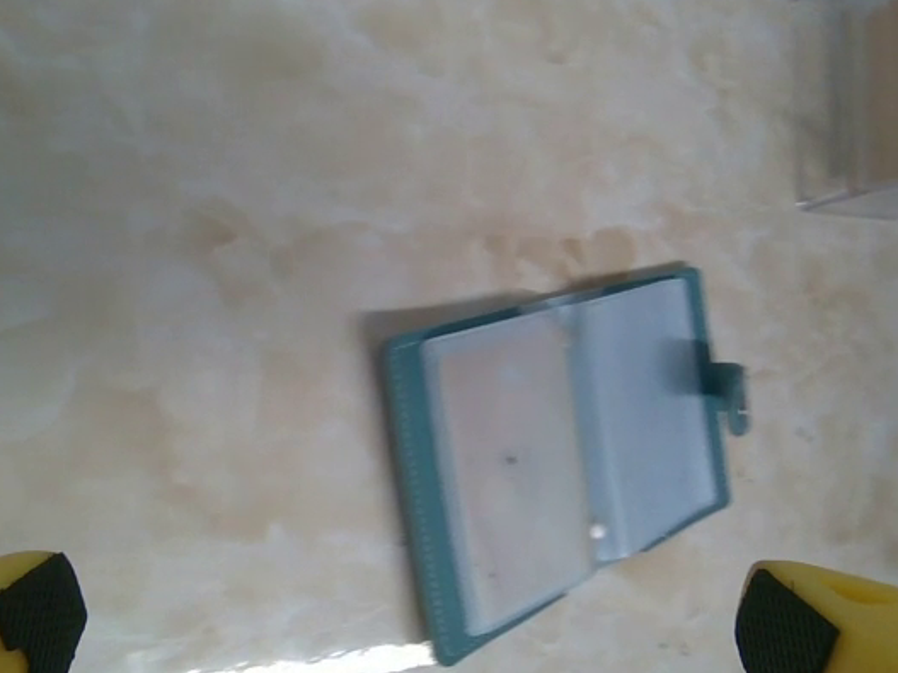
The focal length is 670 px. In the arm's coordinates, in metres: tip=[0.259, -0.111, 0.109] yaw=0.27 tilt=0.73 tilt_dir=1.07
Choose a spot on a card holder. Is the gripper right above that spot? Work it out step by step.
Card holder: at (566, 450)
Where the gripper would land: (208, 485)
Gap right in the image ≈ 0.121 m
Gap up in the image ≈ 0.004 m
Image right, in the arm's axes = (cos(yaw), sin(yaw)) = (cos(0.27), sin(0.27)) = (0.964, 0.267)
Image up, in the arm's axes = (-sin(yaw), cos(yaw)) = (-0.267, 0.964)
Move = gap right · image right + gap up · image up = 0.121 · (0.964, 0.267) + 0.004 · (-0.267, 0.964) = (0.116, 0.036) m
Goal = tip + move = (0.259, -0.111) + (0.116, 0.036) = (0.375, -0.075) m
Distance to move = √(0.116² + 0.036²) = 0.121 m
Lined up (within 0.02 m)? 0.121 ≥ 0.02, so no
